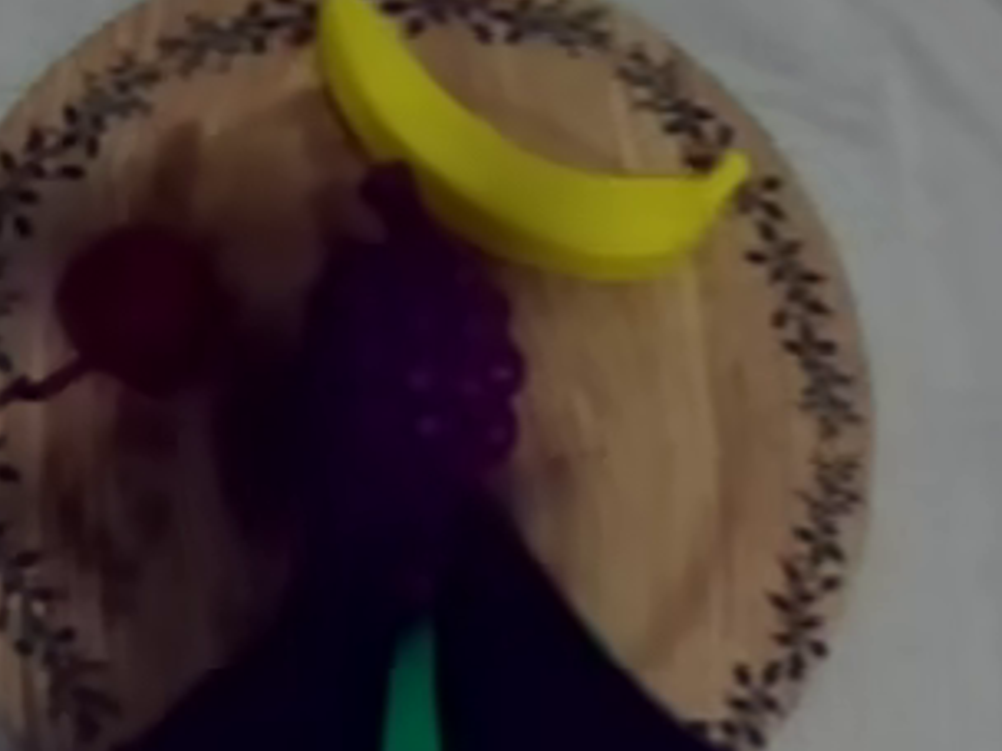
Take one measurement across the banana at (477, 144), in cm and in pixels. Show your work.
Real span ≈ 12.4 cm
Endpoints: (328, 81), (701, 239)
Apparent span = √((701 - 328)² + (239 - 81)²) = 405 px
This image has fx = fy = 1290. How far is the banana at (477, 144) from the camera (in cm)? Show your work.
Distance = focal length × real span / apparent span = 1290 × 12.4 / 405 = 39.5 cm
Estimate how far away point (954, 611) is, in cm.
41.3
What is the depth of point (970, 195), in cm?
44.9
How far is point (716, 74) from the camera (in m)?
0.434
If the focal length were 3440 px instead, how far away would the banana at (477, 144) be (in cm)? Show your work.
Distance = focal length × real span / apparent span = 3440 × 12.4 / 405 = 105.3 cm
